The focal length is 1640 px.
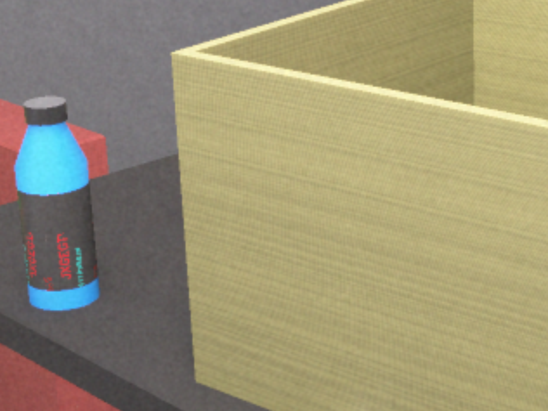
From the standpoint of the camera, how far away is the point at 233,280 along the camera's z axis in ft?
3.309

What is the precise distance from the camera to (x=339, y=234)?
0.933 metres

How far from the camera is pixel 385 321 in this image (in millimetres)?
927

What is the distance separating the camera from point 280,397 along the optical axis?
3.312 ft

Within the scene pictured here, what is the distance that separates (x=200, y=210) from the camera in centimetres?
101.2

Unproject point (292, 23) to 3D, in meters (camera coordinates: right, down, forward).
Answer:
(0.012, -0.117, 1.048)

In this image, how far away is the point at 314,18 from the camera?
1.063 meters

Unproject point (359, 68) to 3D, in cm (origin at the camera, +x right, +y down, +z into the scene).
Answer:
(5.8, -9.3, 110.7)

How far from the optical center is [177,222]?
1.347 m

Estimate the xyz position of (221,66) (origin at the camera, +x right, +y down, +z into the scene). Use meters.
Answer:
(-0.031, -0.081, 0.962)

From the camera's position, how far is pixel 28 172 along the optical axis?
1.155 meters

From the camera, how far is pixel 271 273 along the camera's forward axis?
982 millimetres
